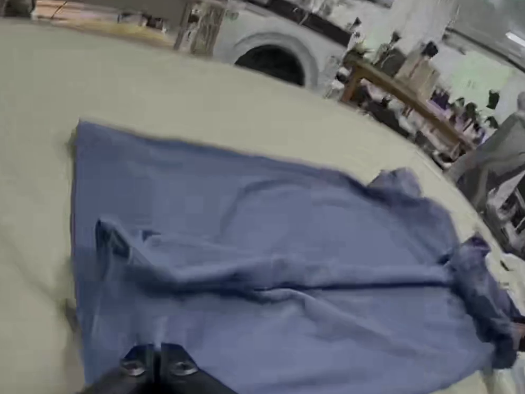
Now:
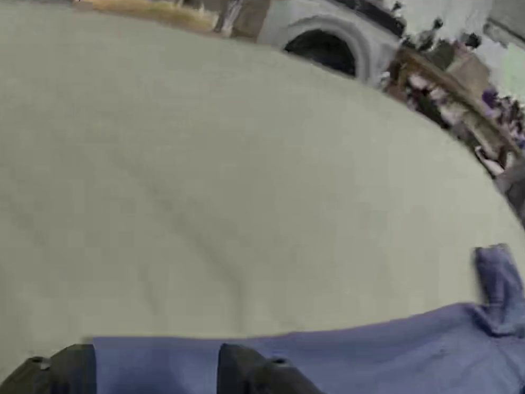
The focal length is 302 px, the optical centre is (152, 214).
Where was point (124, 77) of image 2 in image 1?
[87, 79]
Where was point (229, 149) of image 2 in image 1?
[165, 125]
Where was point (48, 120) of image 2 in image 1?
[28, 104]
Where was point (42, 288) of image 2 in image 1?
[23, 194]
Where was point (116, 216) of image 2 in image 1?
[76, 158]
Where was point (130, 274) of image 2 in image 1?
[84, 189]
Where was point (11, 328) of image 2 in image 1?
[0, 216]
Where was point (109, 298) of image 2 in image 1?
[68, 201]
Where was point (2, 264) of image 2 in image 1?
out of view
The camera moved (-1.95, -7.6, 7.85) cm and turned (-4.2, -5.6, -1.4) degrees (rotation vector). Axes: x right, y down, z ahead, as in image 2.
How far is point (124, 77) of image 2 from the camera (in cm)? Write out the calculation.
Same point in image 1: (87, 79)
Lens distortion: too large to triangulate
Depth by eye ≈ 35.0 cm
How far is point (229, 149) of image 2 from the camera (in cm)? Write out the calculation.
Same point in image 1: (165, 125)
Lens distortion: small
Corrected for the turn = (165, 125) rotated by (4.2, 5.6, 1.4) degrees = (198, 100)
Disparity in y = 100 − 149 = -49 px
Pixels from centre = 100 − 214 = -114 px
Depth = (focal length × move down − pixels from centre × move ahead) / disparity = (302 × (-7.6) − (-114) × 7.85) / (-49) = (-2295.2 − (-894.9)) / (-49) = -1400.3 / (-49) = 28.6 cm
